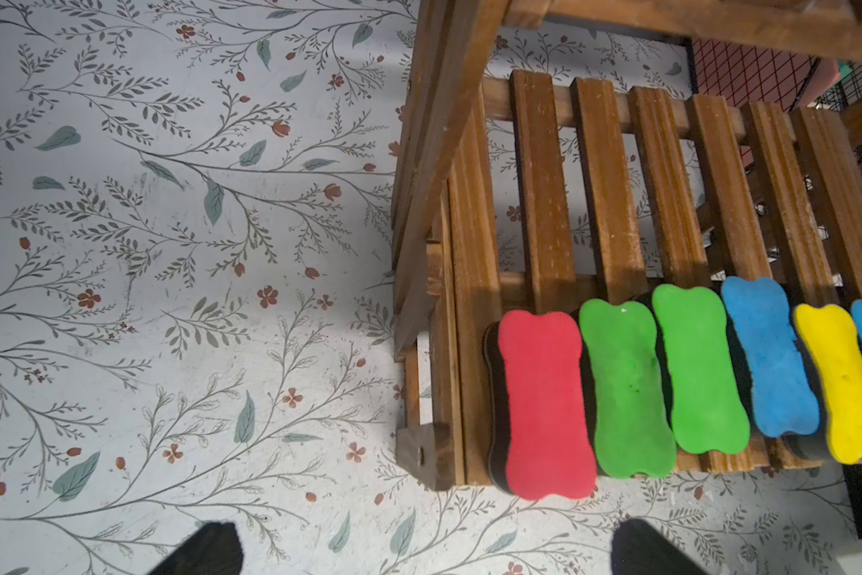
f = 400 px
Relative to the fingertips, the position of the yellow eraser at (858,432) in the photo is higher.
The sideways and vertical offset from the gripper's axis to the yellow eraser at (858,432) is 0.195 m to the right and 0.034 m down.
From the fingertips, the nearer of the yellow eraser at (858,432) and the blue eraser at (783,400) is the blue eraser.
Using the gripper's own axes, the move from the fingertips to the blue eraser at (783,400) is 0.162 m to the right, 0.023 m down and 0.079 m forward.
